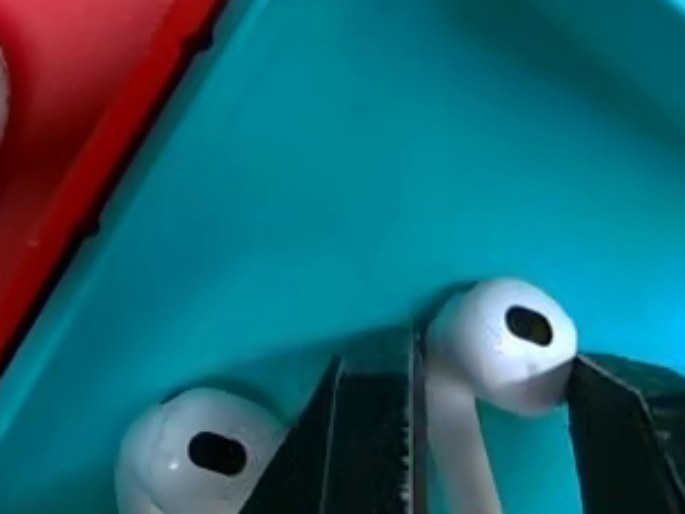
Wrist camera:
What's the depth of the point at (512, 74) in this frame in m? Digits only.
0.102
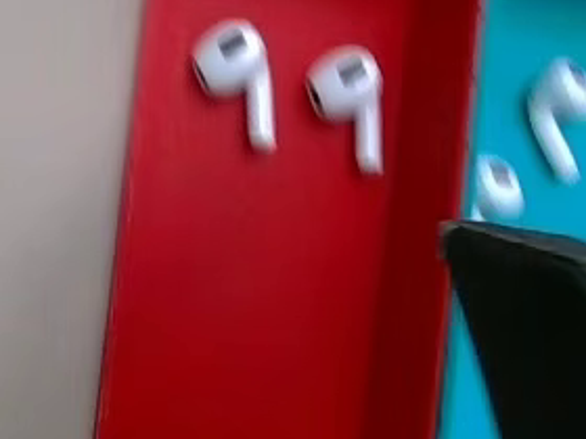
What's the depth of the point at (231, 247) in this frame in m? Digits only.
0.209
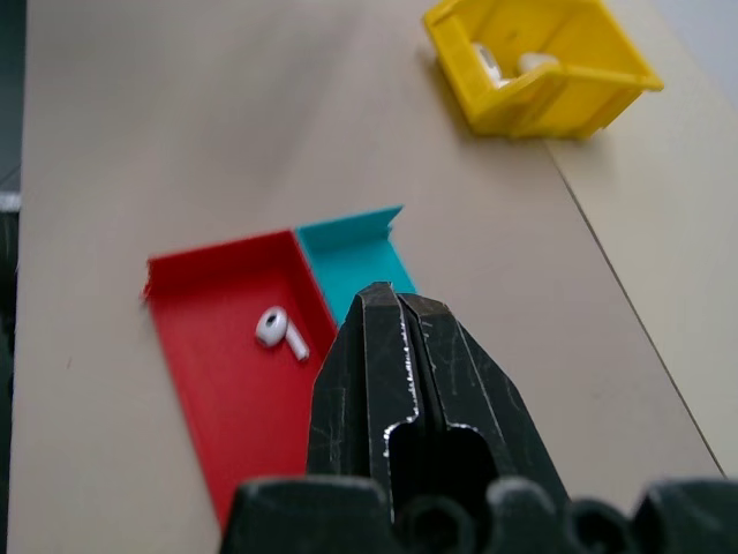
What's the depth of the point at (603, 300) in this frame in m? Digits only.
0.337
